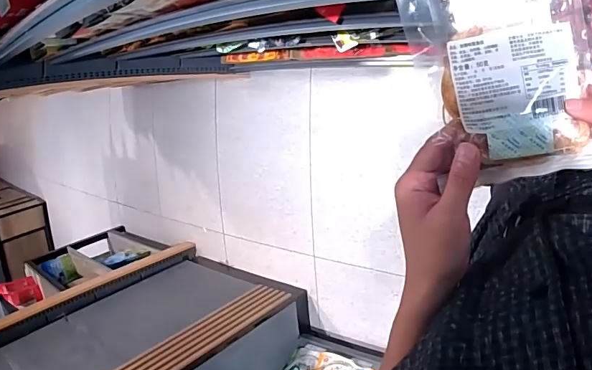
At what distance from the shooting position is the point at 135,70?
5.056ft

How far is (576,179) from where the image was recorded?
0.379 metres

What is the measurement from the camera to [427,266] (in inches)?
13.45

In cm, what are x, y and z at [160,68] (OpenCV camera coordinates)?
(-55.2, -43.9, 163.5)

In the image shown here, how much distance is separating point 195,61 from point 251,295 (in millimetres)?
1016

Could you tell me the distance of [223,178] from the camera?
223.1 centimetres

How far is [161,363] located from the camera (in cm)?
134.7

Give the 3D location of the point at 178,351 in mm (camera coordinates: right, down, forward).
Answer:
(-439, 551, 1419)

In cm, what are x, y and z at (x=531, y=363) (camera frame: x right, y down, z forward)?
(14.5, 11.8, 23.8)

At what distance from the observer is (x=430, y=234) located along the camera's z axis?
33.1 cm

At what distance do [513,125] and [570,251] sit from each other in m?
0.106

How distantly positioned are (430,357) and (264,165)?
179.0 cm

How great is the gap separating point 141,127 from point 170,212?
1.786 feet

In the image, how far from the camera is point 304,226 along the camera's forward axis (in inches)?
78.29

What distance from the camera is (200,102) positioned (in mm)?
2270

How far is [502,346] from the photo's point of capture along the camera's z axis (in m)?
0.263
